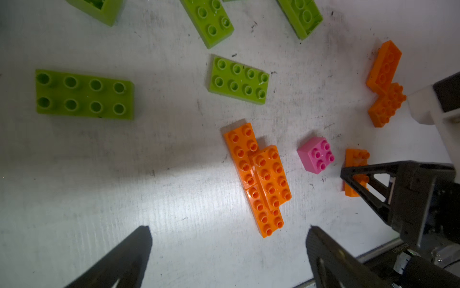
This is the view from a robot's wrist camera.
- Tell me the sideways distance I'd have to cover to line up with the pink brick at [315, 154].
- Right by 101 millimetres.
- To get the tool pointing straight at the lime brick at [69, 94], which way do I go and by how much?
- Left by 123 millimetres; up by 64 millimetres.
- How much should the hand move up or down, in its own frame, to line up with the orange brick at [387, 61]?
- Up by 83 millimetres.
- Would the gripper still be short of the lime brick at [69, 94] after advancing 30 millimetres in the direction it points? (Y/N)
- Y.
- Q: lateral offset of the orange brick at [387, 61] from the end effector's fingertips.
- Right by 224 millimetres.
